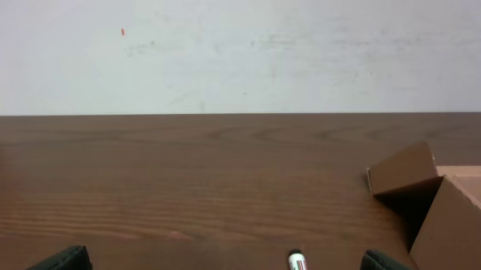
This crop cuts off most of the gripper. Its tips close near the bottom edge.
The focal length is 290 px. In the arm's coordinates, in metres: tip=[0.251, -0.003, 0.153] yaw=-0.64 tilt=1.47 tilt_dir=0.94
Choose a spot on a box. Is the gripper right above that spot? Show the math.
Box: at (458, 246)
Spot straight below the gripper: below the image
Gap right in the image ≈ 0.186 m
Gap up in the image ≈ 0.096 m
Image right, in the arm's axes = (cos(yaw), sin(yaw)) = (cos(-0.64), sin(-0.64)) = (0.802, -0.597)
Image up, in the arm's axes = (-sin(yaw), cos(yaw)) = (0.597, 0.802)
Move = gap right × image right + gap up × image up = 0.186 × (0.802, -0.597) + 0.096 × (0.597, 0.802) = (0.206, -0.034) m
New position = tip + move = (0.251, -0.003) + (0.206, -0.034) = (0.457, -0.037) m
Length of the move = √(0.206² + (-0.034)²) = 0.209 m
Lined up (within 0.02 m)? 0.209 ≥ 0.02, so no
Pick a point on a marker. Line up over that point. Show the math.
Marker: at (297, 266)
Spot straight below the gripper: below the image
Gap right in the image ≈ 0.068 m
Gap up in the image ≈ 0.115 m
Image right, in the arm's axes = (cos(yaw), sin(yaw)) = (cos(-0.64), sin(-0.64)) = (0.802, -0.597)
Image up, in the arm's axes = (-sin(yaw), cos(yaw)) = (0.597, 0.802)
Move = gap right × image right + gap up × image up = 0.068 × (0.802, -0.597) + 0.115 × (0.597, 0.802) = (0.123, 0.052) m
New position = tip + move = (0.251, -0.003) + (0.123, 0.052) = (0.374, 0.049) m
Length of the move = √(0.123² + 0.052²) = 0.134 m
Lined up before moving (within 0.02 m)? 0.134 ≥ 0.02, so no
